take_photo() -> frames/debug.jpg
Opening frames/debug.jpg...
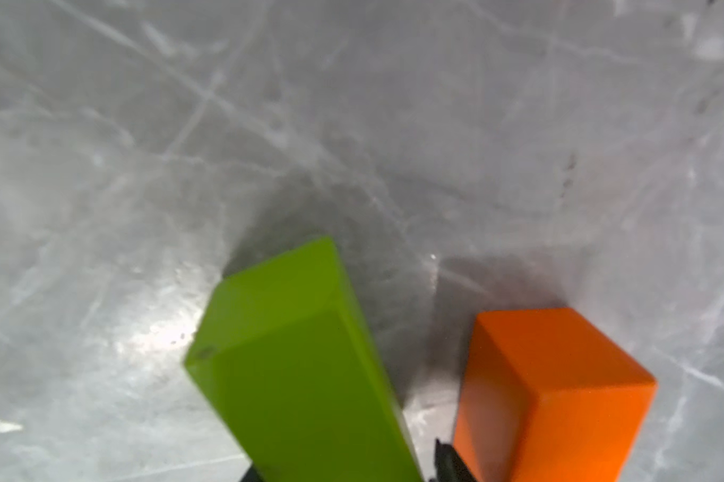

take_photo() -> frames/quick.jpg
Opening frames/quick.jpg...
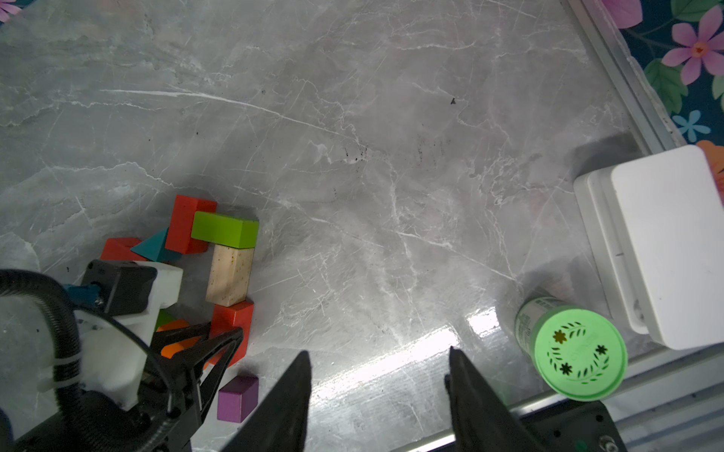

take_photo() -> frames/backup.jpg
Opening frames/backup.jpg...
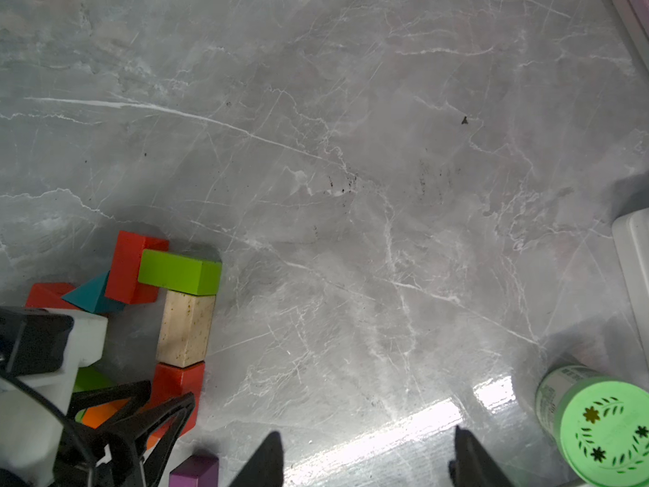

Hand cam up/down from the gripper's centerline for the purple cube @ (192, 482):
Down
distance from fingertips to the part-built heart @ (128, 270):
28.9 centimeters
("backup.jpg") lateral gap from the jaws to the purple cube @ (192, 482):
Left: 14.4 centimeters
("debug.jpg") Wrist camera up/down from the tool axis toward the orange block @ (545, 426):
Up
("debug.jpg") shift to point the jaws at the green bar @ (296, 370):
Left: 0.9 centimeters, up: 4.3 centimeters
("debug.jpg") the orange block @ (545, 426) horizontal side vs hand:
Right
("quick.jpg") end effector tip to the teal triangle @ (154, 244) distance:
31.9 centimeters
